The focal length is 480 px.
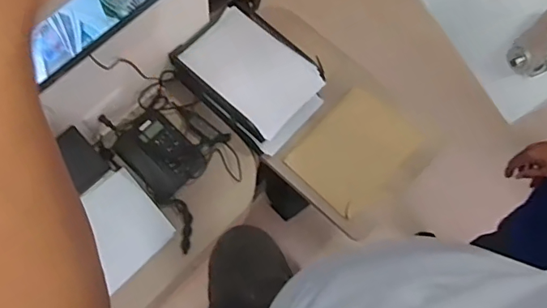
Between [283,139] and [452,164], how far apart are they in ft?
2.96

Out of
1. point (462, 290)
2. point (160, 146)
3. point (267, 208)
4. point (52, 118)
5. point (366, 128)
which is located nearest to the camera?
point (462, 290)

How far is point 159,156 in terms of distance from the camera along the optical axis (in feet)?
3.87

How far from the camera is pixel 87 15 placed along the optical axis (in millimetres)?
741

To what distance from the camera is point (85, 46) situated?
786mm

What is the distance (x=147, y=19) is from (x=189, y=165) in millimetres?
367

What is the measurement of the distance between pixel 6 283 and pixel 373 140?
47.66 inches

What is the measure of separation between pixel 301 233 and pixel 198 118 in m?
0.81

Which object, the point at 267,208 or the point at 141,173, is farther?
the point at 267,208

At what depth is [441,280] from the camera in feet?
1.23

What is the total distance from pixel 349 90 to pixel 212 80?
39.7 cm

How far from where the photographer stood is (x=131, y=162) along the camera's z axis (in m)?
1.16

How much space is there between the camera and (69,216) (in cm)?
28.8

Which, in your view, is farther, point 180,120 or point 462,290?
point 180,120

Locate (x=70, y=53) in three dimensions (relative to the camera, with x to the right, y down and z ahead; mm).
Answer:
(-328, -162, 772)

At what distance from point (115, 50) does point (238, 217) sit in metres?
0.51

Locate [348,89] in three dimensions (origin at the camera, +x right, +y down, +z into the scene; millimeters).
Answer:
(211, -181, 1375)

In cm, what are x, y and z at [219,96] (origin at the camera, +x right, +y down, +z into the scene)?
(-13.4, -14.0, 118.7)

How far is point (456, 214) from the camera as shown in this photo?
1.96 m

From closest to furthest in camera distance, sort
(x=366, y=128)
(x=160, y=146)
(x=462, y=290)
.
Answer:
(x=462, y=290) < (x=160, y=146) < (x=366, y=128)

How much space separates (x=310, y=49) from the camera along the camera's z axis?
139.7 cm

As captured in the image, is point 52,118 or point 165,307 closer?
point 52,118

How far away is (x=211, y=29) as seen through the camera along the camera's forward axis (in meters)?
1.23
